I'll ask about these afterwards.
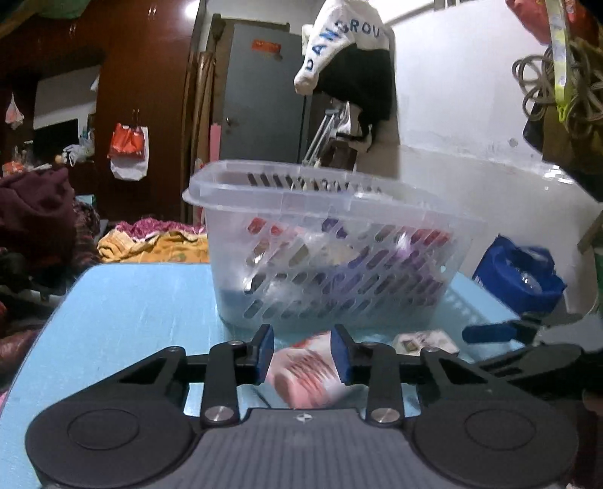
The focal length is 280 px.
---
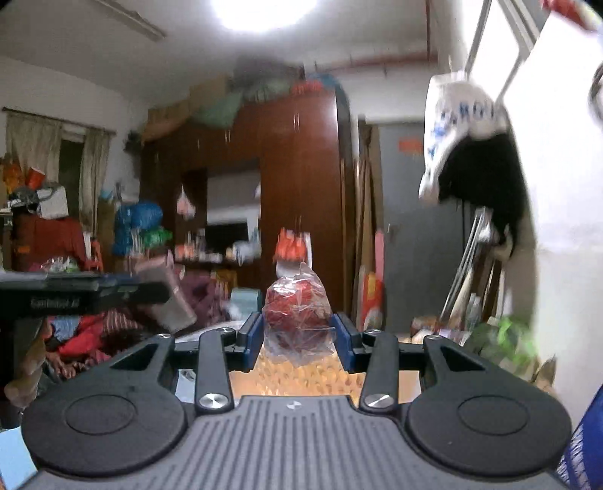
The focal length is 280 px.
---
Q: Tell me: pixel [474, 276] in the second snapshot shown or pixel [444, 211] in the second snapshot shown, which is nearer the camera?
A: pixel [474, 276] in the second snapshot shown
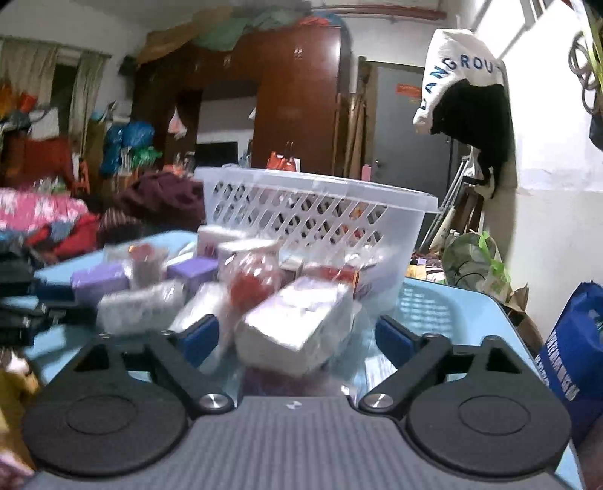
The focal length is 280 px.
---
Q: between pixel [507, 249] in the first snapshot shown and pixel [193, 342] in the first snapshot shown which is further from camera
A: pixel [507, 249] in the first snapshot shown
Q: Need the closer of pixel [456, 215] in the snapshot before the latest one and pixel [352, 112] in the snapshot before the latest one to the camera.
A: pixel [456, 215] in the snapshot before the latest one
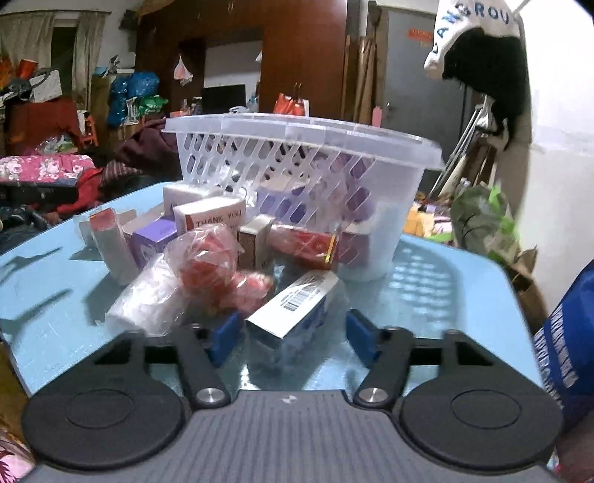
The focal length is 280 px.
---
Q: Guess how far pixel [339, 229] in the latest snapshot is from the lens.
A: 22.9cm
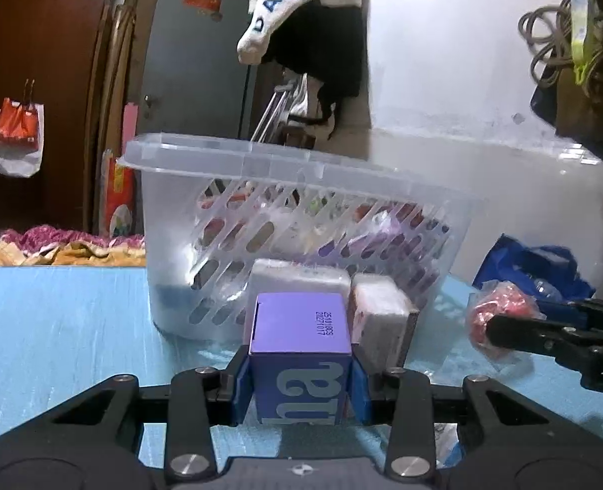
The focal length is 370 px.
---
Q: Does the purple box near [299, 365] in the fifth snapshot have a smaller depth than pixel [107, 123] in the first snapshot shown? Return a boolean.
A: true
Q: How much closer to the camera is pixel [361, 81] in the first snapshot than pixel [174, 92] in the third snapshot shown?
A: 160.7cm
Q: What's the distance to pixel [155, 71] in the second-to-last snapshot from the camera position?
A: 253.7cm
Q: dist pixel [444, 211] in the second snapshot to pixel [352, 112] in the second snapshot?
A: 146.0cm
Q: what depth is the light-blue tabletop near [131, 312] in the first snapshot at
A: 24.0cm
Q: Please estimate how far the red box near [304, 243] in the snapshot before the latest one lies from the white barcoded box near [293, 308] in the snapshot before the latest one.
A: 5.2cm
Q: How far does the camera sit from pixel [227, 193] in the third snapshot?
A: 30.6cm
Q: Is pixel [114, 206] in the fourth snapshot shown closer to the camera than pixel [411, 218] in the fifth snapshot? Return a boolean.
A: false
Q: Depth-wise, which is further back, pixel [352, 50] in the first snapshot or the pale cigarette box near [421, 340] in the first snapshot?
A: pixel [352, 50] in the first snapshot
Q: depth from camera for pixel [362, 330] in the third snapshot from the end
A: 25.4cm
